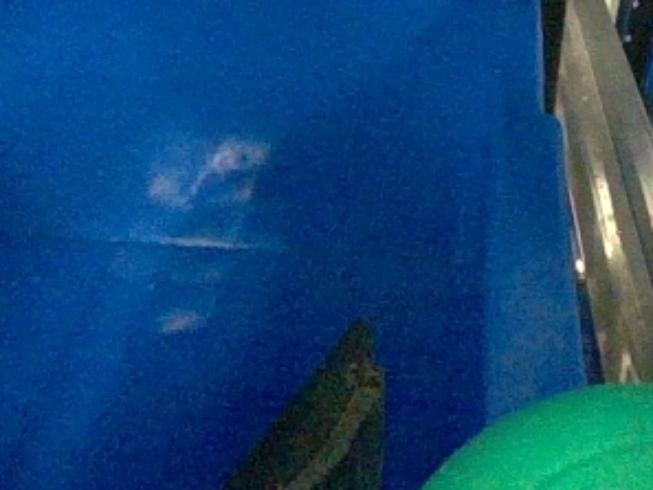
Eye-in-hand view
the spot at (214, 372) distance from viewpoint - 16.3 inches
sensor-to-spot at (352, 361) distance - 3.5 inches
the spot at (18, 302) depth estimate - 18.0 inches
